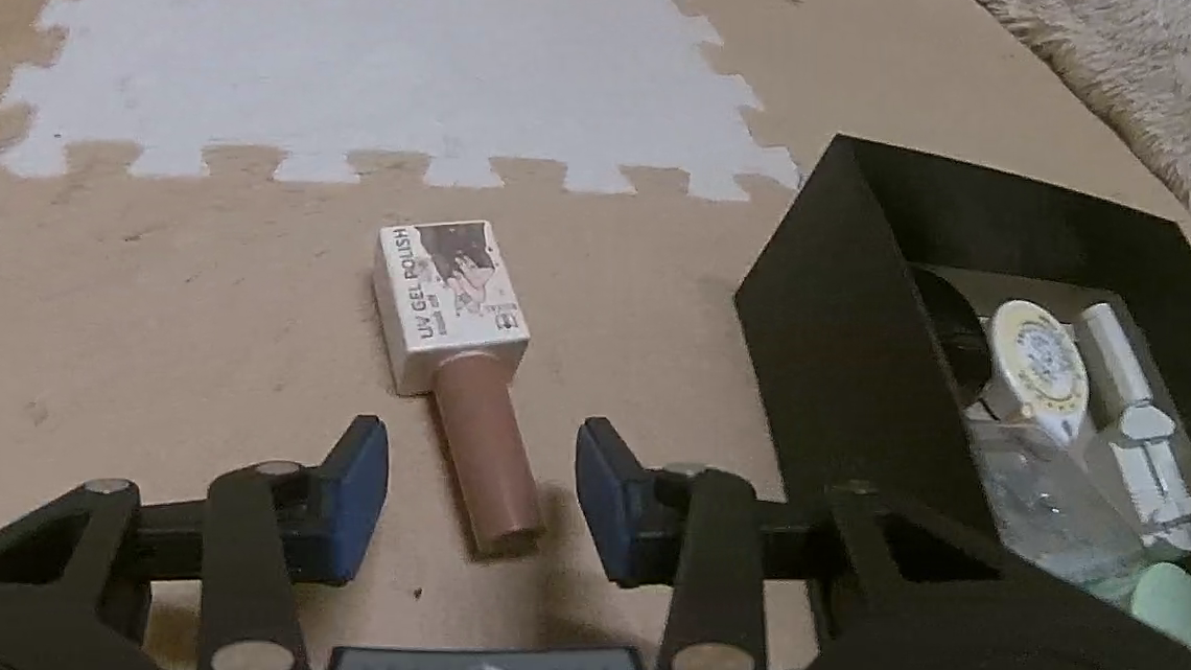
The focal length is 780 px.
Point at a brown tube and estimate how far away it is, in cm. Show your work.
Location: (470, 385)
Edges: (463, 353), (511, 547)
Size in the image = sqrt((511 - 463)**2 + (547 - 353)**2) = 200 px
Physical size ~ 4.6 cm
Depth = focal length * physical size / size in the image = 780 * 4.6 / 200 = 17.9 cm
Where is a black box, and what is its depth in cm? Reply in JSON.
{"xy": [853, 370], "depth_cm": 17.2}
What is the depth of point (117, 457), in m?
0.164
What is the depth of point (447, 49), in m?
0.294
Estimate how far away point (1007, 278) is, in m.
0.242
